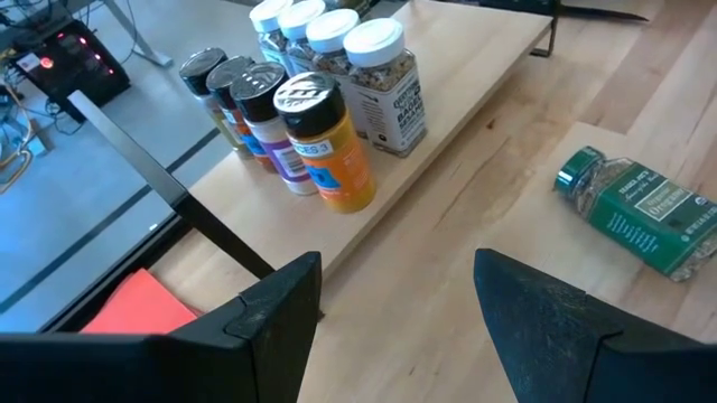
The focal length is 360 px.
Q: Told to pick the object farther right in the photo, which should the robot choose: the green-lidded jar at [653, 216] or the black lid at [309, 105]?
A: The green-lidded jar
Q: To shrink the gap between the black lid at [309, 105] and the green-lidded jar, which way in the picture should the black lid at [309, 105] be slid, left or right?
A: Right
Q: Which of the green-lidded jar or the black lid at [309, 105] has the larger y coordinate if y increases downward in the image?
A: The green-lidded jar
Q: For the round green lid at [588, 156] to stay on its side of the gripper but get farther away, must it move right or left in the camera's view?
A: Right
